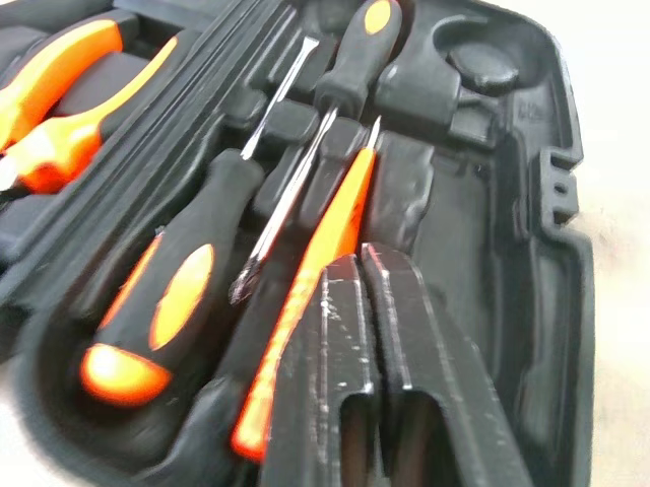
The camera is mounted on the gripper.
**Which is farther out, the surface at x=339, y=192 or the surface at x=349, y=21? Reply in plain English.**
Given the surface at x=339, y=192 and the surface at x=349, y=21, the farther one from the lens is the surface at x=349, y=21.

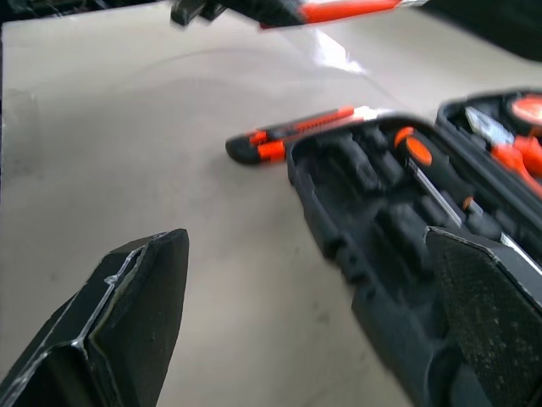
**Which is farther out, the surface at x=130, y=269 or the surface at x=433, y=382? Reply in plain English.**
Given the surface at x=130, y=269 and the surface at x=433, y=382, the farther one from the lens is the surface at x=433, y=382.

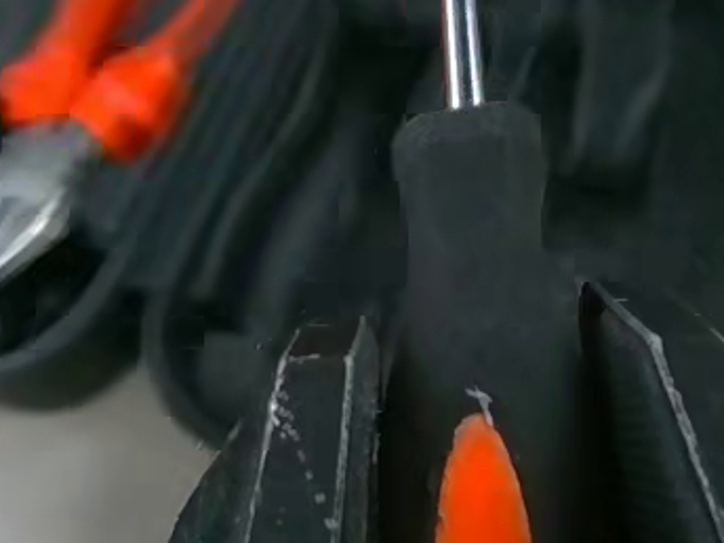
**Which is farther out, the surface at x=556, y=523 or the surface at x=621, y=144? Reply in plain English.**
Given the surface at x=556, y=523 and the surface at x=621, y=144, the farther one from the lens is the surface at x=621, y=144.

